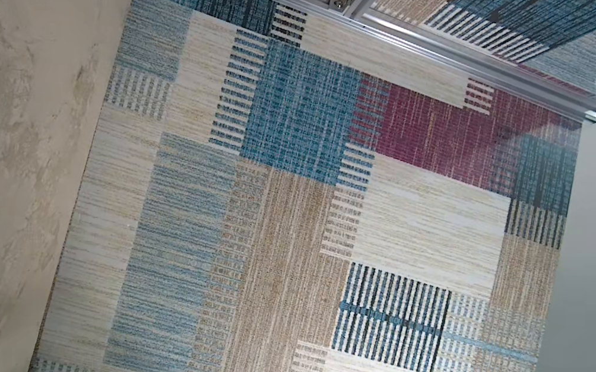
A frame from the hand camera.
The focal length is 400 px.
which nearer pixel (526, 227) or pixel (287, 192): Pixel (287, 192)
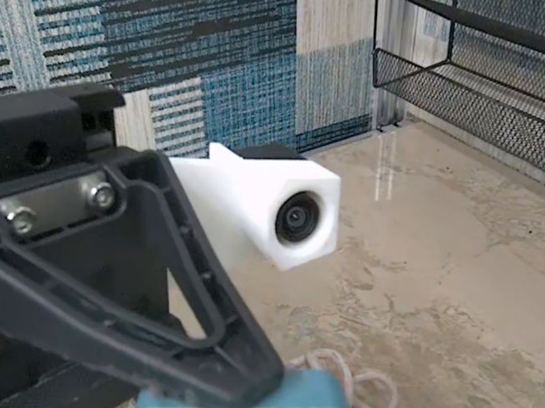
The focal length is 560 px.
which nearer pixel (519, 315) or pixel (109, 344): Pixel (109, 344)
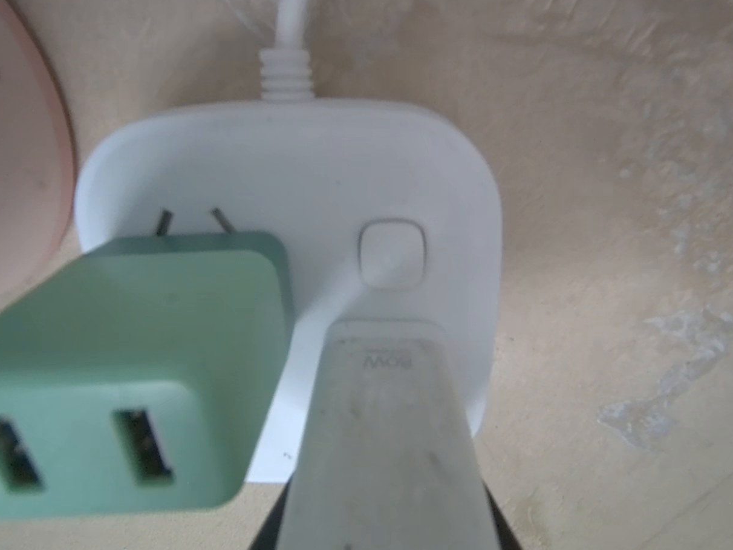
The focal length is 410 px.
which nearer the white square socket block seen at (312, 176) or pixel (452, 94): The white square socket block seen at (312, 176)
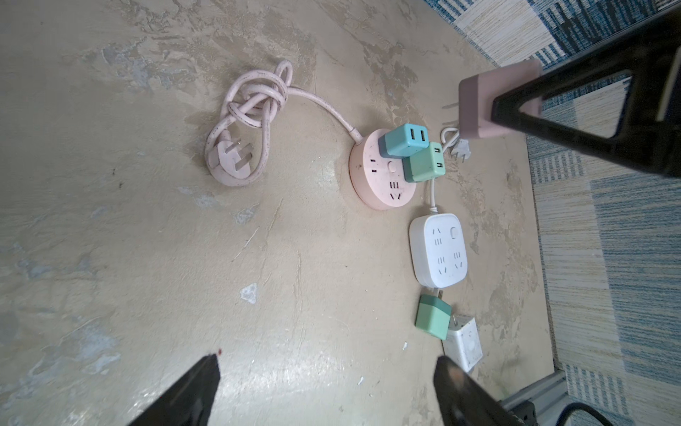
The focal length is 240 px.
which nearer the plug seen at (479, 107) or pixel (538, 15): The plug seen at (479, 107)
